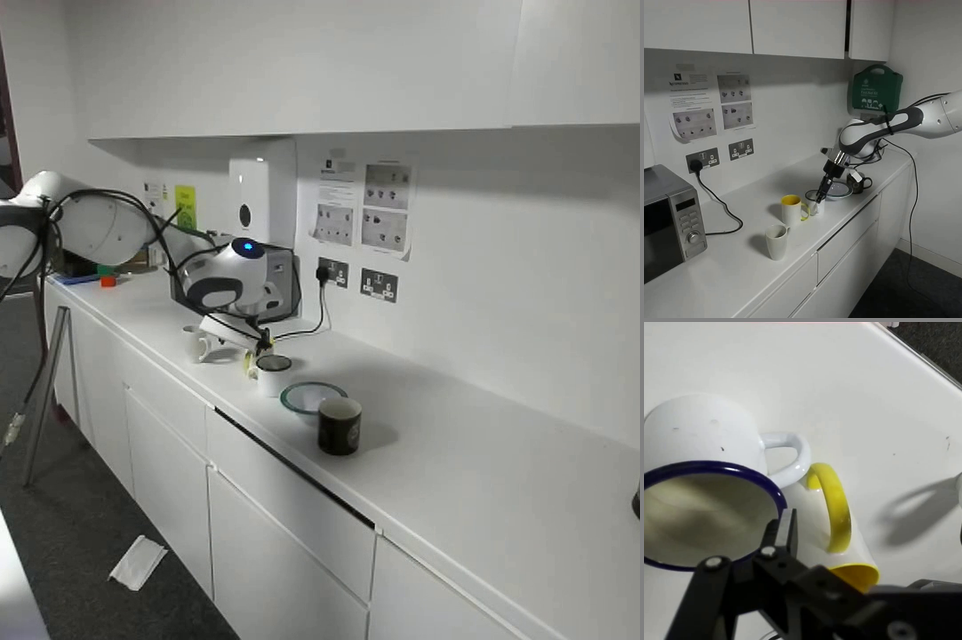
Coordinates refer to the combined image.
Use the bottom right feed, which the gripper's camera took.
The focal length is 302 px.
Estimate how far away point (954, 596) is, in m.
0.088
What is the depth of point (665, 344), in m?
0.172
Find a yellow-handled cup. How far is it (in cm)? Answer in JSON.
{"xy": [813, 529], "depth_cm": 23.1}
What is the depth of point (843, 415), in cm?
24.1
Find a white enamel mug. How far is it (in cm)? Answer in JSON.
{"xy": [701, 434], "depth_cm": 16.4}
